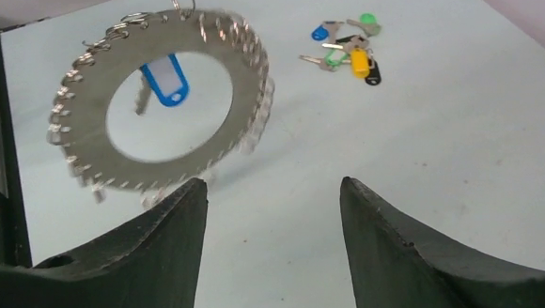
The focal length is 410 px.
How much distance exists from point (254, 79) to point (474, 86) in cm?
38.3

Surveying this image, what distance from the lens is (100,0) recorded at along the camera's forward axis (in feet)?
2.341

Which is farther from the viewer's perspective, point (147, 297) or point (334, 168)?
point (334, 168)

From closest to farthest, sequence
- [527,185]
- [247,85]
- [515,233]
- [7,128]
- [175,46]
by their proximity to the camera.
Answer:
1. [175,46]
2. [247,85]
3. [515,233]
4. [527,185]
5. [7,128]

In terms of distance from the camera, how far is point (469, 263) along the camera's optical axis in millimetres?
72

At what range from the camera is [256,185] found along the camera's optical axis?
45.8cm

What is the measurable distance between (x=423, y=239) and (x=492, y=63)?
0.554 metres

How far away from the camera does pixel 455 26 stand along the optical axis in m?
0.592

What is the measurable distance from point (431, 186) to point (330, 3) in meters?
0.341

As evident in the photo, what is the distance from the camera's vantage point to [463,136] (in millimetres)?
485

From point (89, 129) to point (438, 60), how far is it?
1.579ft

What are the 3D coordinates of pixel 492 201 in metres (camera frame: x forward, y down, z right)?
(0.438, 0.051, 0.240)

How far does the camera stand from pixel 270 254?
0.414m

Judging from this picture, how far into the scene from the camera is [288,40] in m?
0.587

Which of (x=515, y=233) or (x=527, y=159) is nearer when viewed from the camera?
(x=515, y=233)

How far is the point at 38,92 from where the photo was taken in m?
0.547

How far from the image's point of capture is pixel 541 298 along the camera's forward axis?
43 millimetres

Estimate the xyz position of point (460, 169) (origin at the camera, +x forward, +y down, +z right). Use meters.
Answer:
(0.461, 0.017, 0.216)

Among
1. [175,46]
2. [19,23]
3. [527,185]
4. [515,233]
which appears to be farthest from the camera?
[19,23]

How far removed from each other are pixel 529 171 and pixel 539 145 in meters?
0.044

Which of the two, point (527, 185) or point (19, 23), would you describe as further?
point (19, 23)

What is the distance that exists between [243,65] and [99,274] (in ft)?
0.697

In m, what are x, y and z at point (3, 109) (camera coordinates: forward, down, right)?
(0.535, -0.060, -0.359)
